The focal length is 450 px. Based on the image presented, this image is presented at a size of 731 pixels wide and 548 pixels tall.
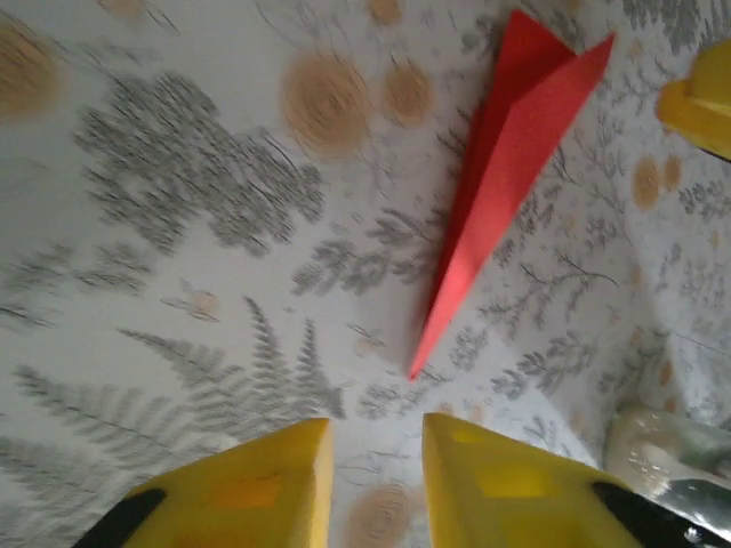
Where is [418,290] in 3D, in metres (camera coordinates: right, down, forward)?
(0.024, 0.008, 0.216)

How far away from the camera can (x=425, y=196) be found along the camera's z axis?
213 mm

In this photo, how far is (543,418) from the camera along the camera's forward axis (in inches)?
11.12

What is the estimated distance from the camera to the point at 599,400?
1.038 feet

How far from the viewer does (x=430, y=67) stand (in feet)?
0.679

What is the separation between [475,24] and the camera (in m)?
0.220

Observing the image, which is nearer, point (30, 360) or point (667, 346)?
point (30, 360)

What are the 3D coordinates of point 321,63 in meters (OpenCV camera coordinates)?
(-0.019, -0.085, 0.177)

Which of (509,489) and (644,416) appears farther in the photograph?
(644,416)

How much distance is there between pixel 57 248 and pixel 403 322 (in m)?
0.140

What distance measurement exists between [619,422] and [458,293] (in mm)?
204

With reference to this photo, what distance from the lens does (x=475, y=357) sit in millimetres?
243

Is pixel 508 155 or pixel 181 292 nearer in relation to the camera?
pixel 181 292

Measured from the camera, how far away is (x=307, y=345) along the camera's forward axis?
0.612 ft

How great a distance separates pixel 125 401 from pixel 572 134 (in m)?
0.272

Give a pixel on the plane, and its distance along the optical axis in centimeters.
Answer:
[503, 171], 21.3 centimeters

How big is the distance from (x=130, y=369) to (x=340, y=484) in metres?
0.107

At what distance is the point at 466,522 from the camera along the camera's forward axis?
64 mm
